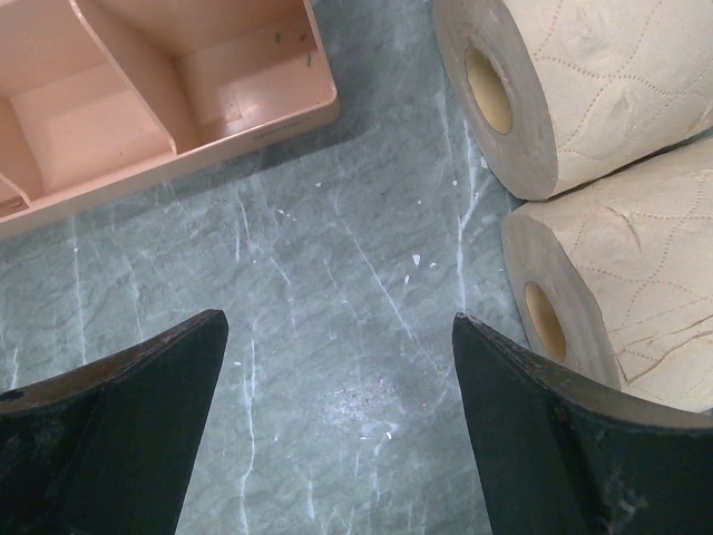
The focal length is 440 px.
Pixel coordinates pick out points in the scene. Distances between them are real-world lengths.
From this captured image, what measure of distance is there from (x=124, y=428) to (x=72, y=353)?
23.2cm

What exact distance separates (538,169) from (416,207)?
8.4cm

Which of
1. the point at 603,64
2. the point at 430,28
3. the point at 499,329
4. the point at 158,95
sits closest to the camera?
the point at 603,64

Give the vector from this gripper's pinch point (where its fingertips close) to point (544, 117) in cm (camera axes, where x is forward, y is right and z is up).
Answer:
(0.5, 6.6, 7.3)

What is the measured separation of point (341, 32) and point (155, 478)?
233 millimetres

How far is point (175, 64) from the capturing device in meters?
0.24

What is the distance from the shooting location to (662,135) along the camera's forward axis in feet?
0.55

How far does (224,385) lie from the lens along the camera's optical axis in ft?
0.89

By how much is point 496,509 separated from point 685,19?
16.3cm

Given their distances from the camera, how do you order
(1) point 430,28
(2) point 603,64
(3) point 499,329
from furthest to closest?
(3) point 499,329, (1) point 430,28, (2) point 603,64

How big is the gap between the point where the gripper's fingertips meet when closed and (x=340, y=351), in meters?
0.12

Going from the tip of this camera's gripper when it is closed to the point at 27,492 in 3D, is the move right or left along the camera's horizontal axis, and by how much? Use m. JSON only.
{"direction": "left", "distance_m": 0.046}

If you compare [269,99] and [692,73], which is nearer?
[692,73]

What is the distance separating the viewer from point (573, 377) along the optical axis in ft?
0.31

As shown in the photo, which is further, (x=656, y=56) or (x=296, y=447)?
(x=296, y=447)

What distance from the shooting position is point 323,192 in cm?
25.3

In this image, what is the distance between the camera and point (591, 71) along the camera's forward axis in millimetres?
144

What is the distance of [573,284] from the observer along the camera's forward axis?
6.57 inches

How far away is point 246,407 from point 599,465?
237 mm

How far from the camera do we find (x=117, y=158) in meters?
0.23

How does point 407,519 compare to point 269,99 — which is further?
point 407,519

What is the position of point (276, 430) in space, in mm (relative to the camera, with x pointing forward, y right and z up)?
(274, -49, -101)

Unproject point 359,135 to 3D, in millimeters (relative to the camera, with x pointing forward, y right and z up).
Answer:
(249, 2, 77)

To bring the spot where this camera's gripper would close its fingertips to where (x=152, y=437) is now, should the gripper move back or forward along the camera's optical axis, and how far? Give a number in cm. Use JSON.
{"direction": "back", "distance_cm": 5.5}

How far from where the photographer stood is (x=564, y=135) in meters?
0.15

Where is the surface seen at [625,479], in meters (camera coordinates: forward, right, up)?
(0.062, 0.039, -0.030)

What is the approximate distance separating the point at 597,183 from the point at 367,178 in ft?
0.39
